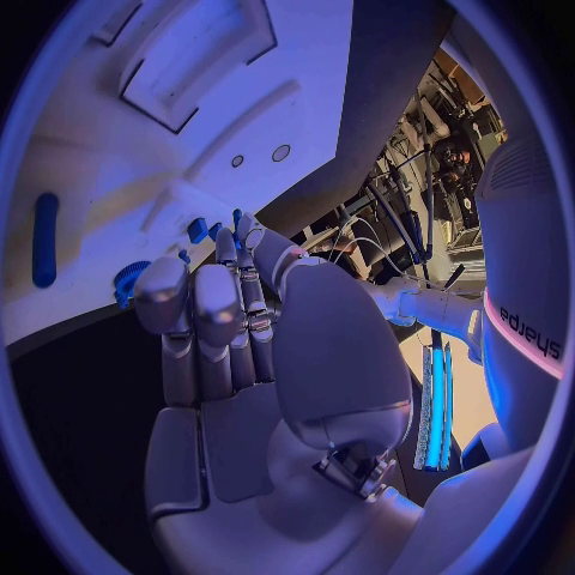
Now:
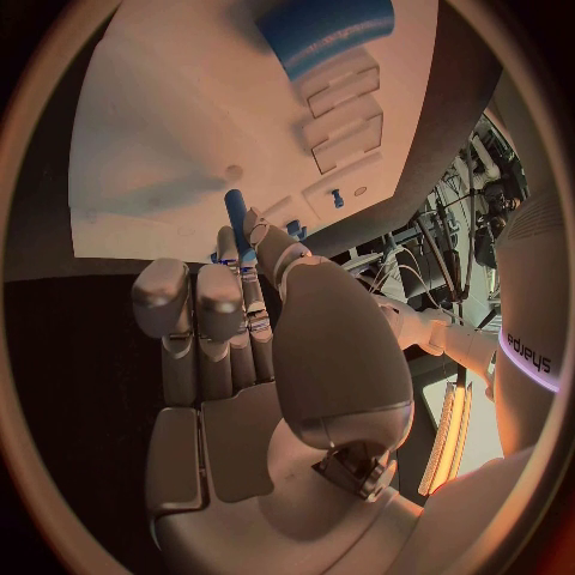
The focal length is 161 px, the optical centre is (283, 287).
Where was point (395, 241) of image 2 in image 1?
[349, 212]
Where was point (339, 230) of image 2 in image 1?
[276, 214]
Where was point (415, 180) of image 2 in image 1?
[361, 133]
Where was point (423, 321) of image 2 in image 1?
[389, 294]
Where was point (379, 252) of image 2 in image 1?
[334, 226]
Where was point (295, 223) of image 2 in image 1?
[197, 223]
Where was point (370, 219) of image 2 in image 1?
[313, 193]
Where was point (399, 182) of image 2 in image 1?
[340, 137]
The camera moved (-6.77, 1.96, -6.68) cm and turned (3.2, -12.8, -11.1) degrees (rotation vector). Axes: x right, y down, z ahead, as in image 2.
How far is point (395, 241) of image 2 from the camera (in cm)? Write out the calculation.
In image 1: (349, 212)
Lens distortion: too large to triangulate
Depth ≈ 114.6 cm
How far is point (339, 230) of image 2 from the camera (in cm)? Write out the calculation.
In image 1: (276, 214)
Lens distortion: too large to triangulate
Depth ≈ 40.8 cm
